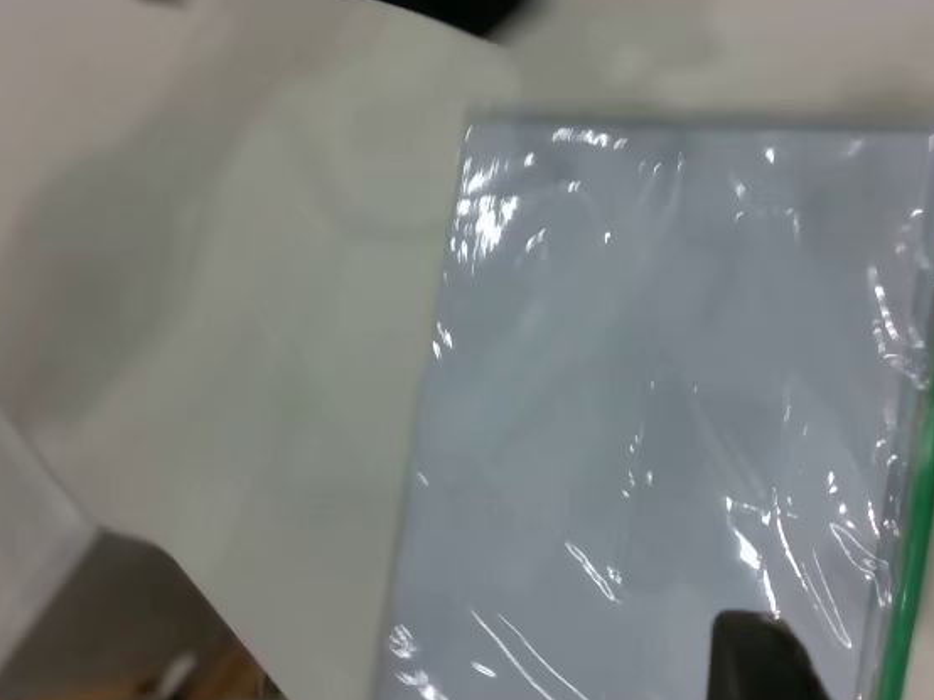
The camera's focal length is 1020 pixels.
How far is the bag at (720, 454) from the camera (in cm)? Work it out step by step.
Real size ≈ 22.6 cm
Edge pixels: (418, 414), (909, 480)
Apparent size = √((909 - 418)² + (480 - 414)²) = 495 px
Distance = focal length × real size / apparent size = 1020 × 22.6 / 495 = 46.6 cm
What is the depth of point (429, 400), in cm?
51.5
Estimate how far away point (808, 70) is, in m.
0.45
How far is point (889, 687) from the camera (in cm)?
42.5
